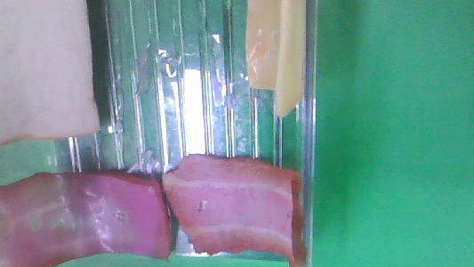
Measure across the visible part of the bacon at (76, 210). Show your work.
Physical size: about 4.1 cm
Edge pixels: (69, 173), (85, 257)
Size in the image = sqrt((85 - 69)^2 + (257 - 173)^2) = 86 px
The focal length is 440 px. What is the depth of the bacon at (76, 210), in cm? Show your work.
Distance = focal length * physical size / size in the image = 440 * 4.1 / 86 = 21.0 cm
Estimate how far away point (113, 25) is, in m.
0.20
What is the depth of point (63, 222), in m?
0.21
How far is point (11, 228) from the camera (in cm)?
18.4
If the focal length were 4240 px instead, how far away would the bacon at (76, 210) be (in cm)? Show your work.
Distance = focal length * physical size / size in the image = 4240 * 4.1 / 86 = 202.1 cm
